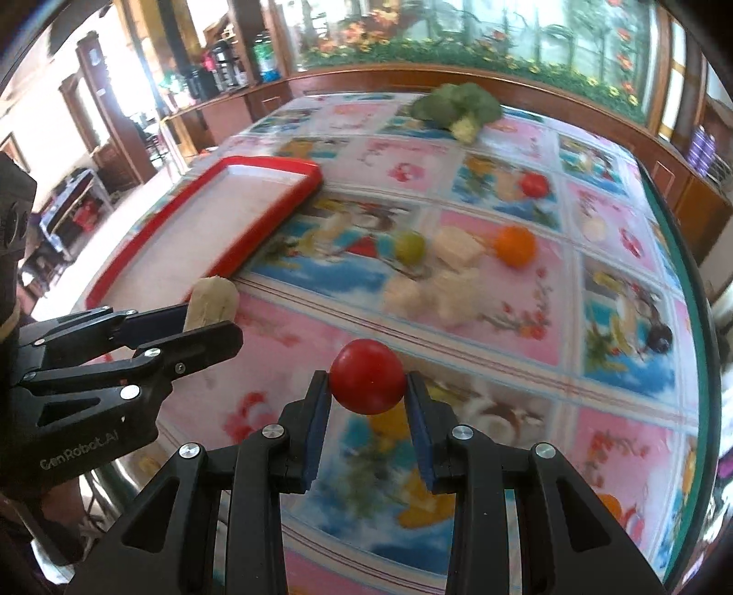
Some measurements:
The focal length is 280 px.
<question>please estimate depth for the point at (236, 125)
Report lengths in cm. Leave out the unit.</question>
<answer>123.6</answer>
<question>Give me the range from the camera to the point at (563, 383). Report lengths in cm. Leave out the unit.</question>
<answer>15.0</answer>
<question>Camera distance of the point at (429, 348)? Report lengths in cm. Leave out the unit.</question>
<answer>17.9</answer>
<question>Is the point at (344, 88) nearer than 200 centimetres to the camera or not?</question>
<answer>Yes.</answer>
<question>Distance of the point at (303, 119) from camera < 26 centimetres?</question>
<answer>No.</answer>
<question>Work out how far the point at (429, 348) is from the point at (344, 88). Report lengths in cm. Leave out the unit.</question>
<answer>136.1</answer>
